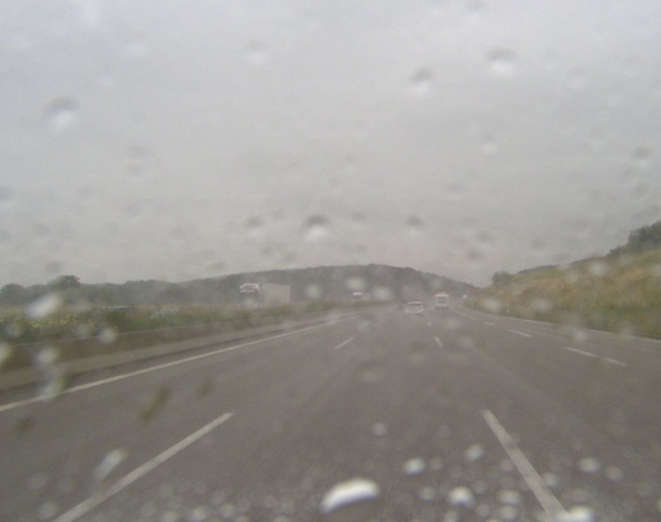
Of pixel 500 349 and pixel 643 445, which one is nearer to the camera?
pixel 643 445

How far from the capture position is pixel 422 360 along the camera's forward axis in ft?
51.0

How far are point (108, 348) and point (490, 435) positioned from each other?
11.5m

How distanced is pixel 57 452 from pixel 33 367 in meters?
6.65

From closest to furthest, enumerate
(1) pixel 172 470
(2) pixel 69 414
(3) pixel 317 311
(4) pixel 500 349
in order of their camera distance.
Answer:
(1) pixel 172 470 < (2) pixel 69 414 < (4) pixel 500 349 < (3) pixel 317 311

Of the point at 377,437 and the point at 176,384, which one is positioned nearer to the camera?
the point at 377,437

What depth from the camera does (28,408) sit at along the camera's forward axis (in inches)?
396

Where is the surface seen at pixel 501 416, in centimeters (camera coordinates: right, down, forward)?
(228, 204, 779)

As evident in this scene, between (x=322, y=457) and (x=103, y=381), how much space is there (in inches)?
329

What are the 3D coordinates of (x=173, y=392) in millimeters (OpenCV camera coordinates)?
(-2715, 2323, 11114)

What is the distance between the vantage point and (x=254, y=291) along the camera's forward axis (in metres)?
73.3

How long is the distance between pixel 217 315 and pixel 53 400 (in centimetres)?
1421

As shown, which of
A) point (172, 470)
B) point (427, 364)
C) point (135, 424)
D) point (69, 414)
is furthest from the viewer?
point (427, 364)

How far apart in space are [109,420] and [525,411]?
5.79m

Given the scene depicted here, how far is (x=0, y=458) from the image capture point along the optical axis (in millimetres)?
6894

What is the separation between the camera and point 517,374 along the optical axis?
1211 cm

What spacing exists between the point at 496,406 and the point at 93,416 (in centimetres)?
578

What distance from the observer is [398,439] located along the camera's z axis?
21.8ft

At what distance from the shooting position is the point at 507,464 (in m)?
5.51

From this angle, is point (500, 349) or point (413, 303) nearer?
point (500, 349)

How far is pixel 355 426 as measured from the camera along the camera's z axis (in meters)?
7.55

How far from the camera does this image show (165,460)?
626cm

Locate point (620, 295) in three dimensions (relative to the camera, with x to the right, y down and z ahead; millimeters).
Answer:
(20292, 2368, 40494)
